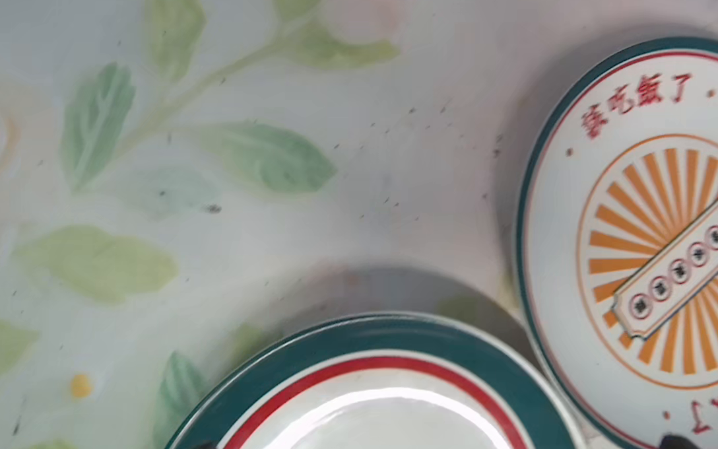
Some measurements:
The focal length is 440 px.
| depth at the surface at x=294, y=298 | 19.2 cm |
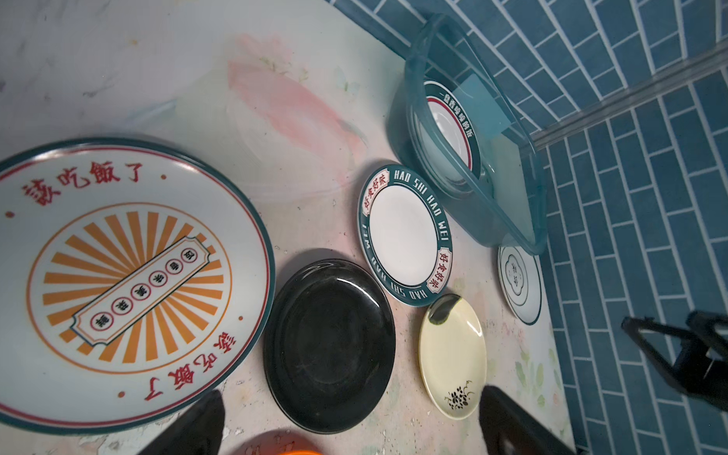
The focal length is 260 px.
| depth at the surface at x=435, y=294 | 35.9 cm |
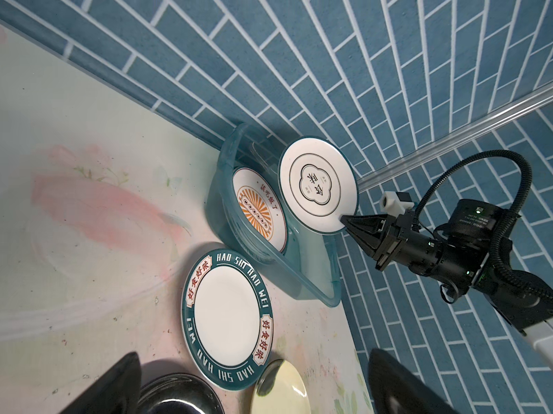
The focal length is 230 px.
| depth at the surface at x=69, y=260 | 20.2 cm |
